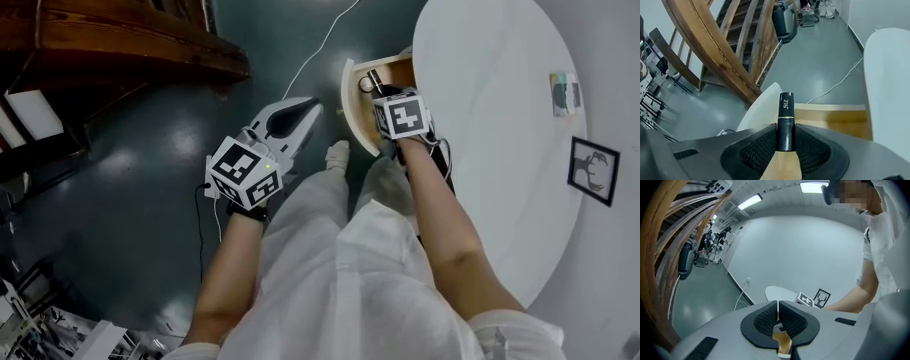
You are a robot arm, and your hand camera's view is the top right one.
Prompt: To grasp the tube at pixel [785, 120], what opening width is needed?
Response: 21 mm.

